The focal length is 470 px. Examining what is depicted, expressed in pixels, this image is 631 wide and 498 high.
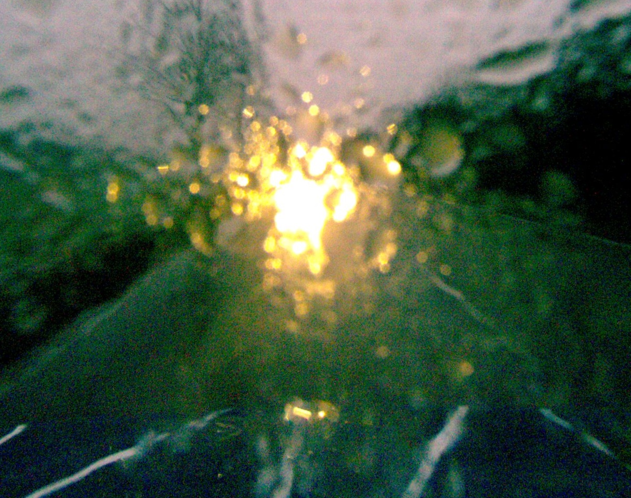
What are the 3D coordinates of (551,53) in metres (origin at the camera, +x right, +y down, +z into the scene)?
(14.64, -12.11, 27.93)

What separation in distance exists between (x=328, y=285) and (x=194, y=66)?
21295mm

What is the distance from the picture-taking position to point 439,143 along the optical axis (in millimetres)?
34851

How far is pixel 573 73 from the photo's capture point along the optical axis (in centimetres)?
2308

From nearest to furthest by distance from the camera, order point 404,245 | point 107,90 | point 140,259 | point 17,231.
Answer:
point 140,259
point 404,245
point 107,90
point 17,231

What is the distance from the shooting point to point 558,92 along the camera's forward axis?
23835 mm

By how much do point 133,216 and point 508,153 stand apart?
2096 cm

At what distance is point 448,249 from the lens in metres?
9.22

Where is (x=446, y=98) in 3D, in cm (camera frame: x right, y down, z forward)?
(1007, -1152, 3493)

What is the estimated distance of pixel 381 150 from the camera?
70.1 m

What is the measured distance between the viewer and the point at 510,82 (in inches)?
1142

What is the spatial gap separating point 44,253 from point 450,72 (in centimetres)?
3032

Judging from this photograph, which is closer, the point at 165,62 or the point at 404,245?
the point at 404,245

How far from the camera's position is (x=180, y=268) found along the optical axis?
320 inches

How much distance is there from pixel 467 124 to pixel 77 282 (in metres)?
32.5

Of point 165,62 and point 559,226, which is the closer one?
point 559,226

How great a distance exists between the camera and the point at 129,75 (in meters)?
19.0

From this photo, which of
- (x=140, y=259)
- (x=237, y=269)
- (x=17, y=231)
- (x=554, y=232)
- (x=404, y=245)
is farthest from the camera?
(x=17, y=231)

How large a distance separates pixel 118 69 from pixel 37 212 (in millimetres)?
15941

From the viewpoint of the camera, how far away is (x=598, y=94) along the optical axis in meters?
16.6

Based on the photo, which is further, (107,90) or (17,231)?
(17,231)

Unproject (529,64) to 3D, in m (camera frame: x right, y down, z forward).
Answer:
(13.24, -11.41, 27.93)

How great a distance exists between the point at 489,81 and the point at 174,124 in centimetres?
1854
